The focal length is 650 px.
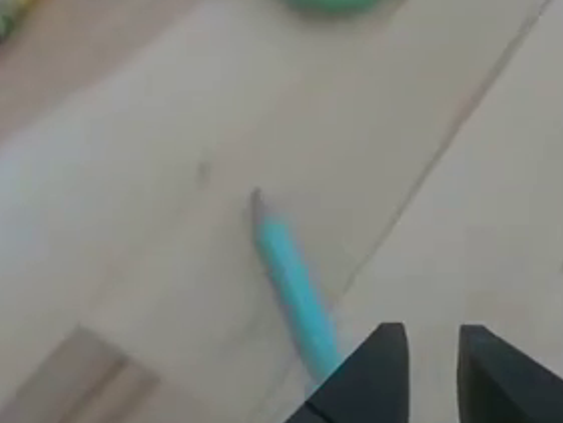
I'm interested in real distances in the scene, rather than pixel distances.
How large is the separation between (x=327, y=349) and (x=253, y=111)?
79mm

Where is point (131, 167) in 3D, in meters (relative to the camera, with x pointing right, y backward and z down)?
(-0.038, -0.177, -0.011)

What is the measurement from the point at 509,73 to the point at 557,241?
6.9 centimetres

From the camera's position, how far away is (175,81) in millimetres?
198

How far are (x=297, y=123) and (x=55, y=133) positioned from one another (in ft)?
0.214

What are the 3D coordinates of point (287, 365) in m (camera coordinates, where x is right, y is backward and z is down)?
(0.002, -0.147, 0.035)

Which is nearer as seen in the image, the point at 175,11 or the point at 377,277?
the point at 377,277

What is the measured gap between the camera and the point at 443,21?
0.227 m

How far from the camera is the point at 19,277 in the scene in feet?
0.514

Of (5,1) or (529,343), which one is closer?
(529,343)

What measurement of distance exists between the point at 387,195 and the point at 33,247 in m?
0.090

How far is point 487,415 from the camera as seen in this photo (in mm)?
82

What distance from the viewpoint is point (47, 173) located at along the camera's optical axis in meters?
0.175

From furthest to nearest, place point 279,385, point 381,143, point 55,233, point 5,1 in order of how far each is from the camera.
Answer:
point 5,1
point 381,143
point 55,233
point 279,385

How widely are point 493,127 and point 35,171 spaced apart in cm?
13.1

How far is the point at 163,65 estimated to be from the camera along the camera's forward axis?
0.662ft

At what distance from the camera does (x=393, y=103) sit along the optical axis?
0.200 m

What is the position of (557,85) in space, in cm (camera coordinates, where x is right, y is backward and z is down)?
(9.4, -21.1, -4.3)

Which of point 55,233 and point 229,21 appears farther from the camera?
point 229,21

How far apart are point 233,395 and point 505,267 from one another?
7.8 centimetres

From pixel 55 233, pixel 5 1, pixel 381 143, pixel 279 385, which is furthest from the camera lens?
pixel 5 1

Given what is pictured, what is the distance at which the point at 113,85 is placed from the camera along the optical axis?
0.640 feet

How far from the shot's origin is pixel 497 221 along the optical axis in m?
0.175
